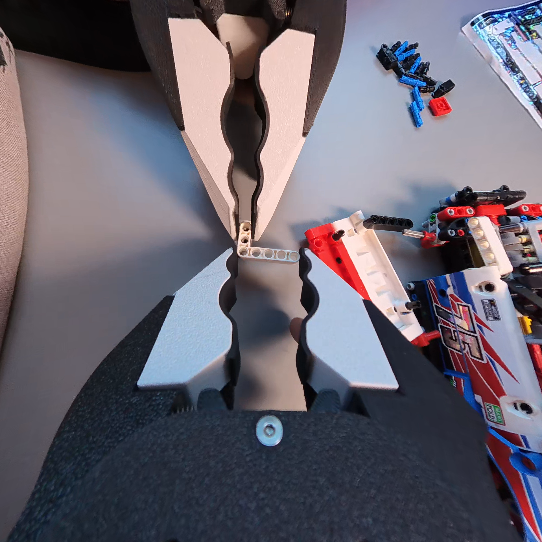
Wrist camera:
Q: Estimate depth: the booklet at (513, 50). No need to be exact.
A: About 24 centimetres
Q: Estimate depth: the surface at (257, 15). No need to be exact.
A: About 11 centimetres
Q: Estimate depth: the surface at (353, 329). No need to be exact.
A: About 8 centimetres
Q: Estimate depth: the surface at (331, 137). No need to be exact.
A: About 20 centimetres
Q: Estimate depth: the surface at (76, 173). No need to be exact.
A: About 16 centimetres
